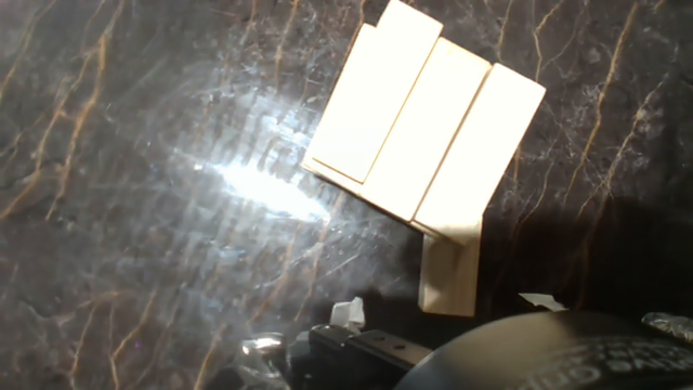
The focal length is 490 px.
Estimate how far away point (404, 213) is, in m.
0.21
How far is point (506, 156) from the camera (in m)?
0.21
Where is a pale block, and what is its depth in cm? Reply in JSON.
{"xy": [453, 74], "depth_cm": 20.9}
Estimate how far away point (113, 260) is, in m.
0.27
